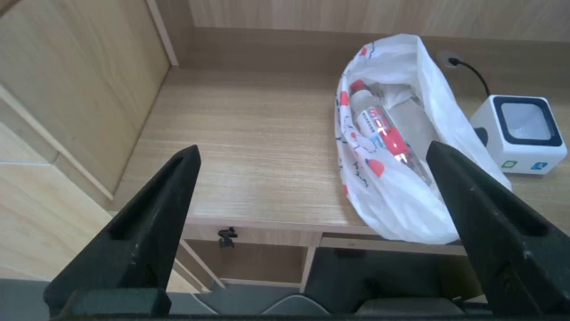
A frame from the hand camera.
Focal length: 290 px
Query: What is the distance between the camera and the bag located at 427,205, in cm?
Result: 34.3 cm.
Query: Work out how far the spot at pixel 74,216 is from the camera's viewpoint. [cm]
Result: 45.0 cm.
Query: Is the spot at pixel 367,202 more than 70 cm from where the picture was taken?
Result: Nope.
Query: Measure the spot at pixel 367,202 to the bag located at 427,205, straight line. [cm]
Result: 7.8 cm.
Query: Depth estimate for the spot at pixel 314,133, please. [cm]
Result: 51.0 cm.
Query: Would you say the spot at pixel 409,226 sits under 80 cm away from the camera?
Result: Yep.
